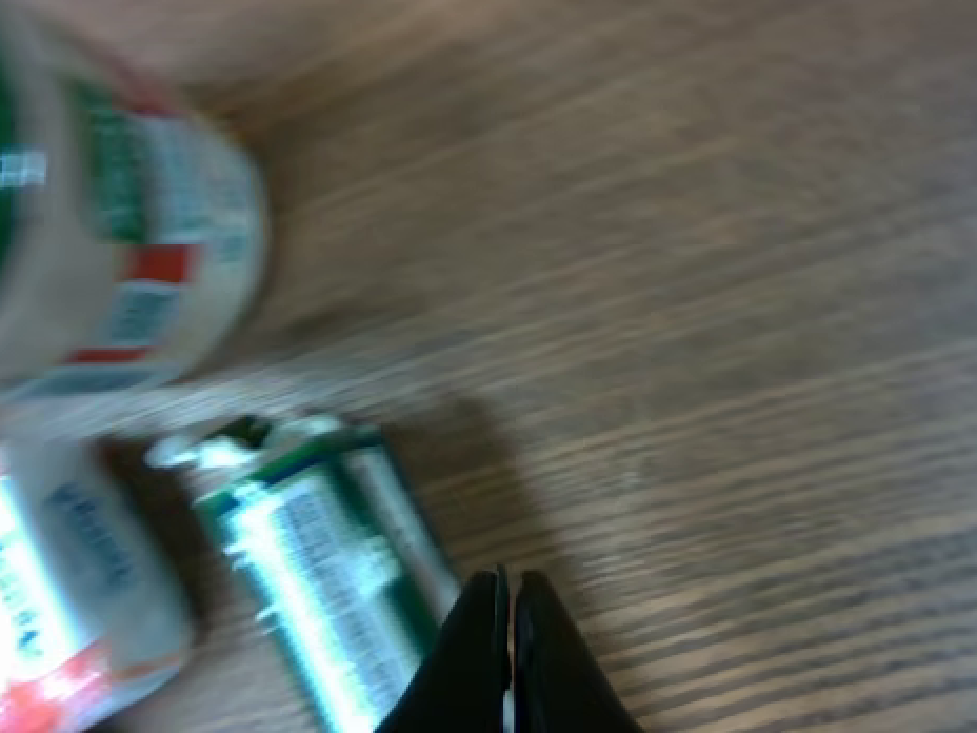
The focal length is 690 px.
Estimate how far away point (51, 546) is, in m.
0.130
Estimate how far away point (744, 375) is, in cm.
12.8
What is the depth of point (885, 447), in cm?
12.3
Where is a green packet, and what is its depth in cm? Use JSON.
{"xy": [312, 521], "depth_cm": 11.6}
